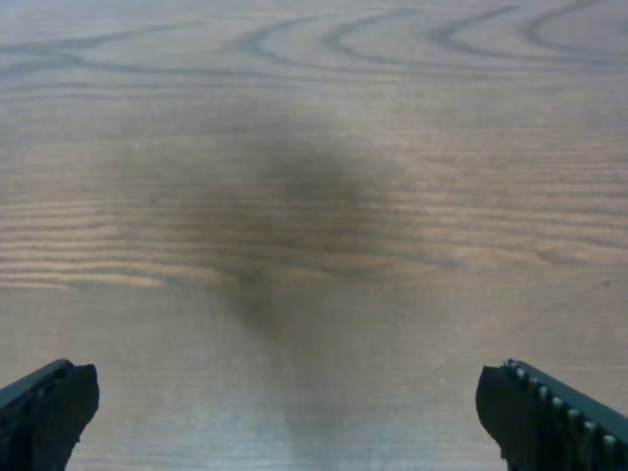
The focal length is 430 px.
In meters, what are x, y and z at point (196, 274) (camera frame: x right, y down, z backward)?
(-0.095, 0.031, -0.338)

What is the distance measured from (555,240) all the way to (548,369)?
105 mm

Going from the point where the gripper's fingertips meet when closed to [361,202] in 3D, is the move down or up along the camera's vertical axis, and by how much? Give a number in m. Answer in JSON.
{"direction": "up", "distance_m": 0.062}

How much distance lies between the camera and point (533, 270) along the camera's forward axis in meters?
0.346

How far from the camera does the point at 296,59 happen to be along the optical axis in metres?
0.425

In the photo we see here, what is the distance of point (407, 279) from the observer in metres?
0.341

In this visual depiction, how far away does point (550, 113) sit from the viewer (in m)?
0.404

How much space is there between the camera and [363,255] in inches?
13.67

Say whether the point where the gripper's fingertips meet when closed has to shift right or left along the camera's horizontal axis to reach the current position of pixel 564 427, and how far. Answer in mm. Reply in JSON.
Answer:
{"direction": "right", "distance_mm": 50}

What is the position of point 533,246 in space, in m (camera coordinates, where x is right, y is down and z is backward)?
(0.177, 0.009, -0.353)

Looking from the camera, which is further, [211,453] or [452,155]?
[452,155]

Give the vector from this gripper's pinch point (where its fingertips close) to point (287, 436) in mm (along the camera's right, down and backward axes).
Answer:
(-13, 107, -200)

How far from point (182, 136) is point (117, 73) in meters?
0.108

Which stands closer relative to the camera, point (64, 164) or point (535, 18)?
point (64, 164)

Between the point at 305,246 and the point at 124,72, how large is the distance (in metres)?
0.262

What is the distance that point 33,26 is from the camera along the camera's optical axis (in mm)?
440

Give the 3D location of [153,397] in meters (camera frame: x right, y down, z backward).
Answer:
(-0.117, 0.118, -0.302)

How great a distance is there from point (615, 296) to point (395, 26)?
0.319 metres

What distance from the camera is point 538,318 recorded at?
0.332 meters

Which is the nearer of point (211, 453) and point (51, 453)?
point (51, 453)

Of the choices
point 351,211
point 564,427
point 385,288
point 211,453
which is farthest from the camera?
point 351,211

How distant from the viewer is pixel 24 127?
15.35 inches

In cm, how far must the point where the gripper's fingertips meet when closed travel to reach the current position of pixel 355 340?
23.4

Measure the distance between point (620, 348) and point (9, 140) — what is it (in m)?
0.547

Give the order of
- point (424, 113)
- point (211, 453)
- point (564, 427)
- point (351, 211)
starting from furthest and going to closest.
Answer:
point (424, 113), point (351, 211), point (211, 453), point (564, 427)

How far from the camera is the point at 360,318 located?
12.91 inches

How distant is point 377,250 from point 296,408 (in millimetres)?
137
